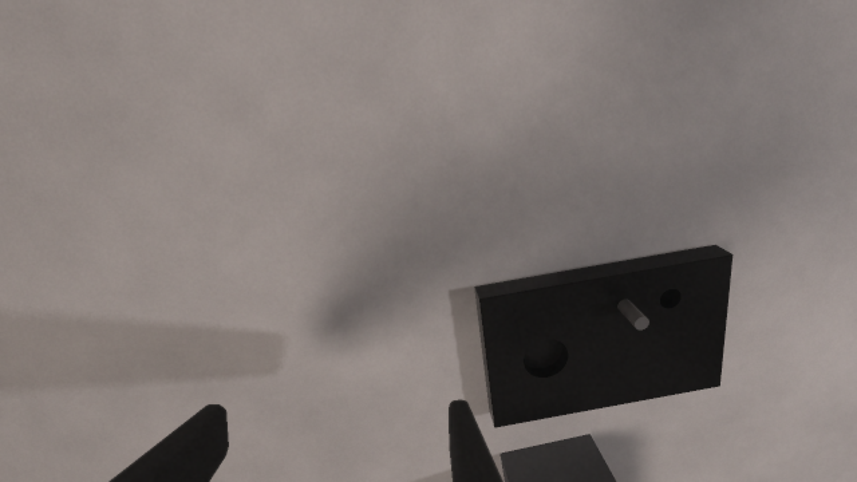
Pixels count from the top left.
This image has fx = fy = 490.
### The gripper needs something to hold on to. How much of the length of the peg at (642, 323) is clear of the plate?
0.5 inches

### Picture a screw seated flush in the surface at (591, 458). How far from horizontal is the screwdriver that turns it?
0 degrees

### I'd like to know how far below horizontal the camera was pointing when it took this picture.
68 degrees

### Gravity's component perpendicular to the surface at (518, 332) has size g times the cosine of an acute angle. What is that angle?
0 degrees

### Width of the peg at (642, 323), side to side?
0.2 inches

